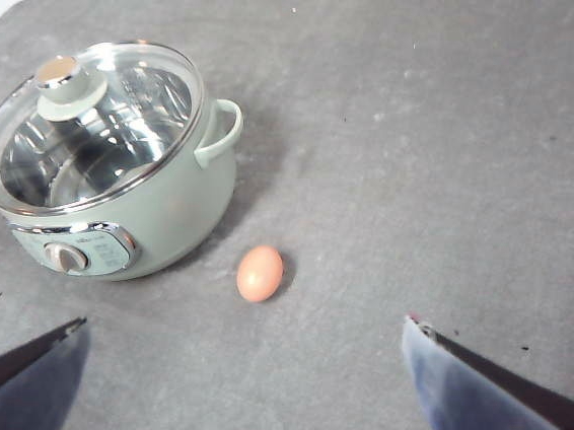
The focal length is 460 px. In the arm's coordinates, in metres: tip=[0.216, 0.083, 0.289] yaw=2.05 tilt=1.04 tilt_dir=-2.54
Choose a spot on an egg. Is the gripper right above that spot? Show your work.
Egg: pixel (260, 276)
Going straight down, the gripper lands: below the image
Offset right in the image ≈ -0.042 m
Offset up in the image ≈ 0.173 m
Image right, in the arm's axes = (cos(yaw), sin(yaw)) = (cos(2.05), sin(2.05)) = (-0.461, 0.887)
Image up, in the arm's axes = (-sin(yaw), cos(yaw)) = (-0.887, -0.461)
Move = offset right · image right + offset up · image up = -0.042 · (-0.461, 0.887) + 0.173 · (-0.887, -0.461) = (-0.134, -0.117) m
New position = tip + move = (0.216, 0.083) + (-0.134, -0.117) = (0.082, -0.034) m
Length of the move = √((-0.134)² + (-0.117)²) = 0.178 m
Lined up (within 0.02 m)? 0.178 ≥ 0.02, so no
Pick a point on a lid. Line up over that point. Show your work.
Lid: pixel (103, 116)
Going straight down, the gripper lands: below the image
Offset right in the image ≈ -0.207 m
Offset up in the image ≈ 0.361 m
Image right, in the arm's axes = (cos(yaw), sin(yaw)) = (cos(2.05), sin(2.05)) = (-0.461, 0.887)
Image up, in the arm's axes = (-sin(yaw), cos(yaw)) = (-0.887, -0.461)
Move = offset right · image right + offset up · image up = -0.207 · (-0.461, 0.887) + 0.361 · (-0.887, -0.461) = (-0.225, -0.350) m
New position = tip + move = (0.216, 0.083) + (-0.225, -0.350) = (-0.009, -0.267) m
Length of the move = √((-0.225)² + (-0.350)²) = 0.416 m
Already lined up (within 0.02 m)? 0.416 ≥ 0.02, so no
